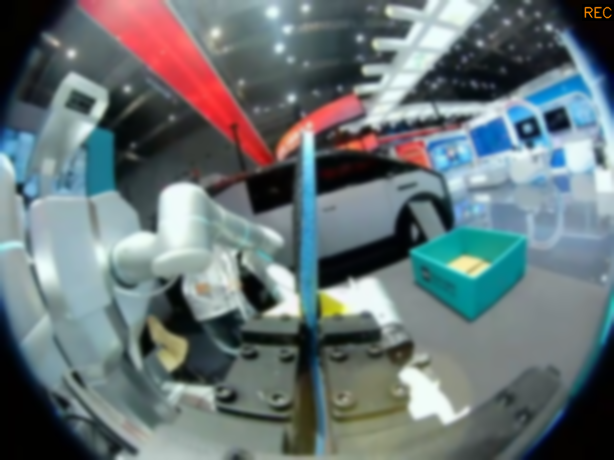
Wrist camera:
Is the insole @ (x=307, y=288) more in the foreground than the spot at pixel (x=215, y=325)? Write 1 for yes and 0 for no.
1
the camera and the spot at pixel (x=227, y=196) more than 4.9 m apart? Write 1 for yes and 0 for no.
0
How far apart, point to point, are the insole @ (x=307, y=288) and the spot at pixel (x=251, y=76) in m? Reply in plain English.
6.06 m
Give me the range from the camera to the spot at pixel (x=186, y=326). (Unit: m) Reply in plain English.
The camera is 2.60 m from the spot at pixel (x=186, y=326).
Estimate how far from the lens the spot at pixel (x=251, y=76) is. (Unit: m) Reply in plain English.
About 4.36 m from the camera.
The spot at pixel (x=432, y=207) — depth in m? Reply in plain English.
Maybe 0.78 m.
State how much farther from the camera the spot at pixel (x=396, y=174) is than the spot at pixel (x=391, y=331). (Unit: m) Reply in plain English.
Close to 2.30 m.
